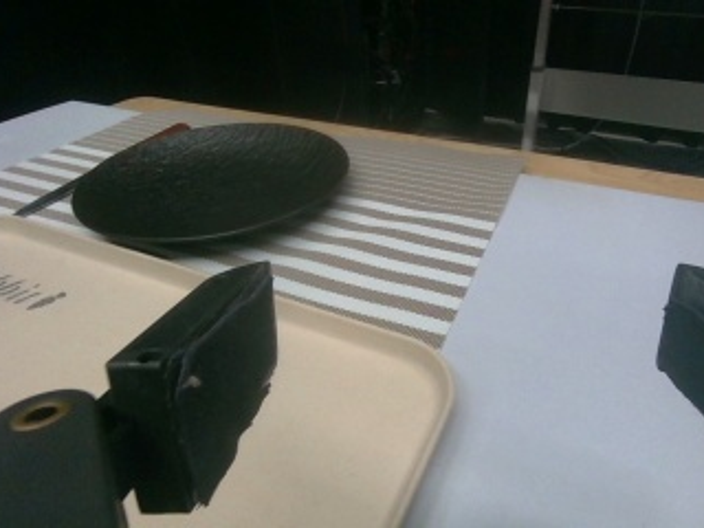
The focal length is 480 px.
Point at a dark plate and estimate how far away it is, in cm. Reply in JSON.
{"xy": [212, 181], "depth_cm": 40.3}
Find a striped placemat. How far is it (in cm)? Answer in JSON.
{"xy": [372, 258], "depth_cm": 32.5}
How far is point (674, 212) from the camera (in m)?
0.38
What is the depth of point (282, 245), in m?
0.34
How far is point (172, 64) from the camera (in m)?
1.45
